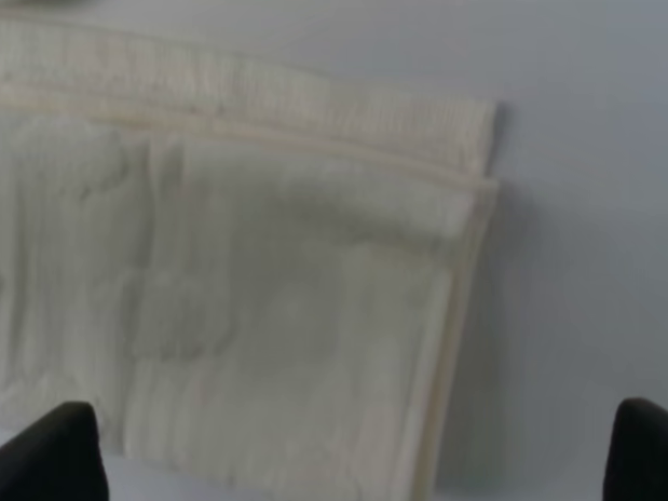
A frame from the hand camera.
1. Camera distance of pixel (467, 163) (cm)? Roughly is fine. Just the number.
20
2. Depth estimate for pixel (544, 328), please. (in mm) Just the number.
209
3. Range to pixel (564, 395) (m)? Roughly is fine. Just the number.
0.21
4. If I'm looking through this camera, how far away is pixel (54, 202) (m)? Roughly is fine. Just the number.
0.22
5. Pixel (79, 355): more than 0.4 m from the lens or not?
no
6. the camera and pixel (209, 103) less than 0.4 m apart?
yes
